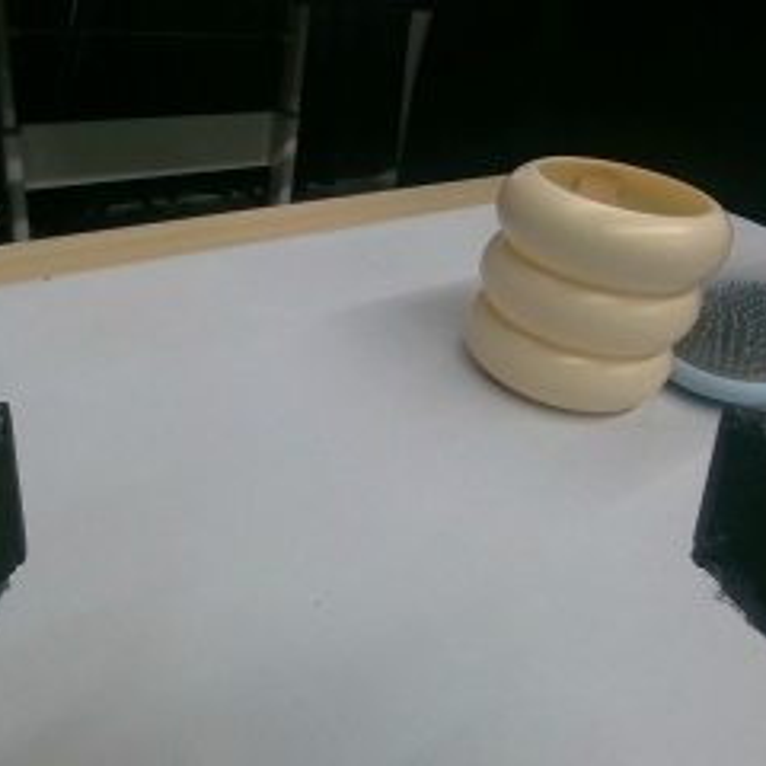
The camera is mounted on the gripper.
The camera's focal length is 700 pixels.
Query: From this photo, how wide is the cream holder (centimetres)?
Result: 9.7 cm
